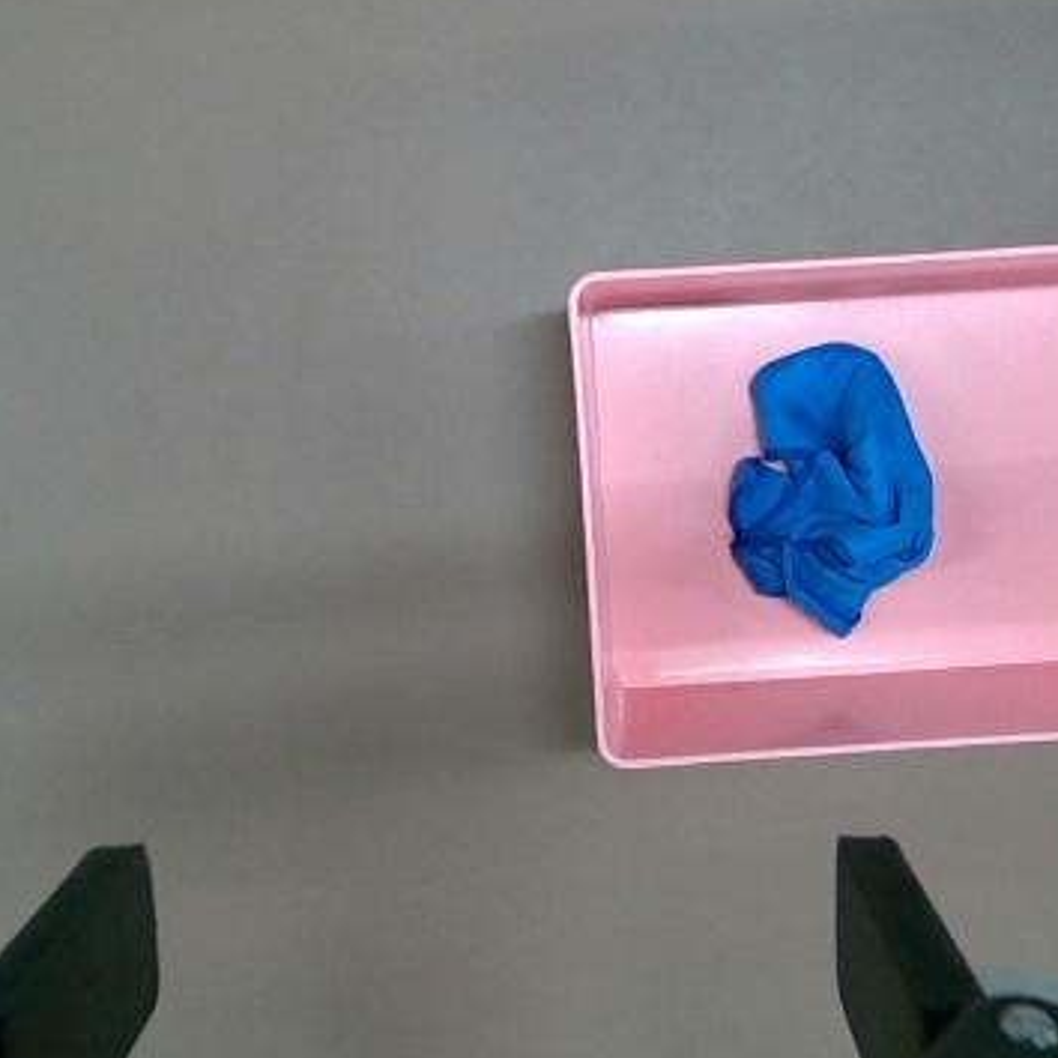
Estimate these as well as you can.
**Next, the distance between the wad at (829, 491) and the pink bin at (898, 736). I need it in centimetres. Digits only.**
12.9

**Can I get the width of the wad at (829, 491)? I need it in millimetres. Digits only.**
109

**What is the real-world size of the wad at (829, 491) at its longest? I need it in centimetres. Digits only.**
15.7

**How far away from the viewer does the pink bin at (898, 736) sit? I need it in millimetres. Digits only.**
576

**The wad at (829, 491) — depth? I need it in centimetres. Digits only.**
61.4

